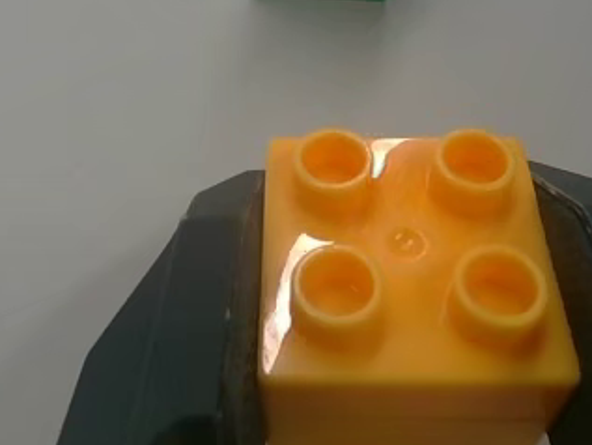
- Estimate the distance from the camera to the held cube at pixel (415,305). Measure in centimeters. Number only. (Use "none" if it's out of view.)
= 7.5
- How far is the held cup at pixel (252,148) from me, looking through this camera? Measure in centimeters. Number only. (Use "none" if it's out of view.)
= none
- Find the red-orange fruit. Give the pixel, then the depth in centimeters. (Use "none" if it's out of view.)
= none
